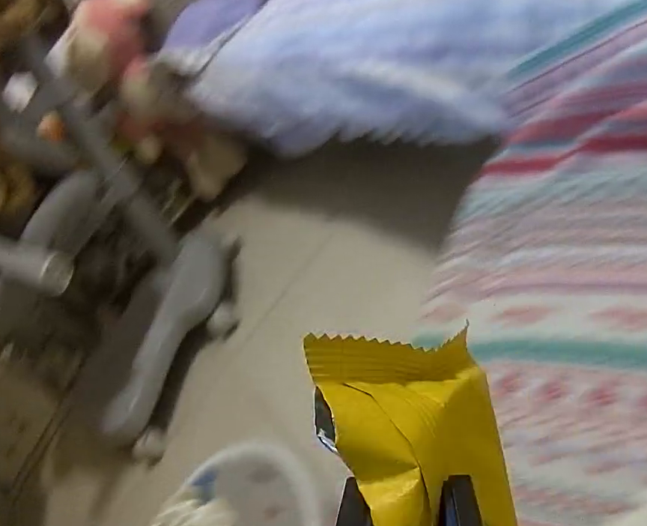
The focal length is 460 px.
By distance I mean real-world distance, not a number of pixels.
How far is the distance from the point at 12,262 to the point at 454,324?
0.841 metres

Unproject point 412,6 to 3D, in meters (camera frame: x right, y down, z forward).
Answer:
(0.079, -0.266, 0.473)

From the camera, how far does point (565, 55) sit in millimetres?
287

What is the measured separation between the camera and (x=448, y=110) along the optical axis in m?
0.484

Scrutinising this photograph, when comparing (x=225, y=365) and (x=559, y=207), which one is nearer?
(x=559, y=207)

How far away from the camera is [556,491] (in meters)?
0.183

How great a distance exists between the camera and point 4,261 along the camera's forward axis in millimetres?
806

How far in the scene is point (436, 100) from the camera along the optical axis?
1.614 ft

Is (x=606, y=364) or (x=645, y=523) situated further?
(x=606, y=364)

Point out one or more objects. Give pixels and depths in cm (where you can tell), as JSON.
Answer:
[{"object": "bin", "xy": [288, 476]}, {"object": "yellow wrapper", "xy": [408, 431], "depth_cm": 10.1}]

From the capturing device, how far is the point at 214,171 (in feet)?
4.728

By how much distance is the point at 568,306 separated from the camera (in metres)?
0.237

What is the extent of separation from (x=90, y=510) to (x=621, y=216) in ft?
3.969

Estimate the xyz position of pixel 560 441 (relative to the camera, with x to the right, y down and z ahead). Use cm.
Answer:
(10.3, 7.7, 19.7)

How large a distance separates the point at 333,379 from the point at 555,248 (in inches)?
7.87

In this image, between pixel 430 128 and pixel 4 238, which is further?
pixel 4 238

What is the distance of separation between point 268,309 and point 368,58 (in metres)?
0.567

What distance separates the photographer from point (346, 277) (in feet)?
2.900
